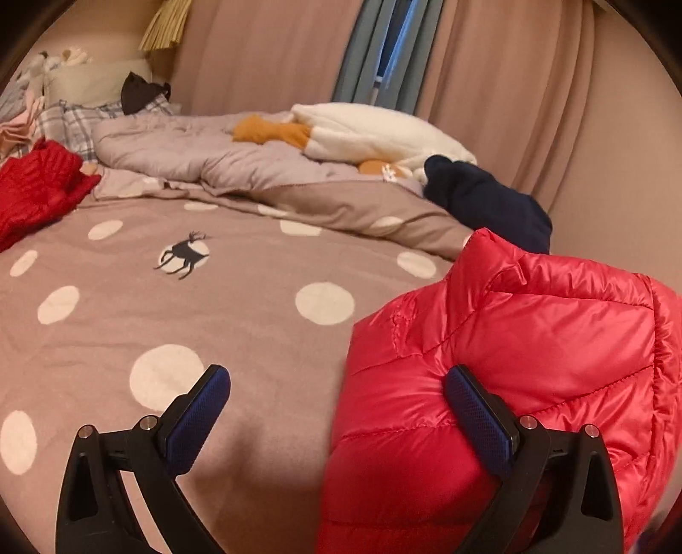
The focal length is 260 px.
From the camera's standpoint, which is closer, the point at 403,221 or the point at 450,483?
the point at 450,483

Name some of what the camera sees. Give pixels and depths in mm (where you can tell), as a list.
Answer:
- red puffer jacket (532, 353)
- bed (255, 323): 237 mm
- crumpled grey duvet (204, 154): 441 mm

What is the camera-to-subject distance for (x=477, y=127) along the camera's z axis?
0.88 metres

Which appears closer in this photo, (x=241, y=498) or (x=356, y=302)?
(x=241, y=498)

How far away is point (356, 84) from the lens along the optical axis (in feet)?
2.87

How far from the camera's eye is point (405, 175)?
0.53m

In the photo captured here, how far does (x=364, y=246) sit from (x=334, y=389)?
0.25 m

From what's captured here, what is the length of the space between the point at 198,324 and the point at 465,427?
8.83 inches

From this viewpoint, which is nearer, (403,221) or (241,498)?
(241,498)

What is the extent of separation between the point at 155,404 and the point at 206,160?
45.8 centimetres

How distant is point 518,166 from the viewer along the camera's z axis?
3.057 ft

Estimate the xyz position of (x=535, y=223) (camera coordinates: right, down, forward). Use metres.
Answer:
(0.405, -0.145, 0.425)

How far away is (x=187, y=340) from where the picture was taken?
0.20 meters

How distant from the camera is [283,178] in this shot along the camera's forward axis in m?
0.40

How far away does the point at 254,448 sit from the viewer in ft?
0.50

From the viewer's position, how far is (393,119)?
1.738 ft

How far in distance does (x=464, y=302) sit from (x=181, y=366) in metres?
0.21

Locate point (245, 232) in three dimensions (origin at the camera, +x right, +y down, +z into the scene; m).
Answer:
(-0.138, -0.086, 0.354)
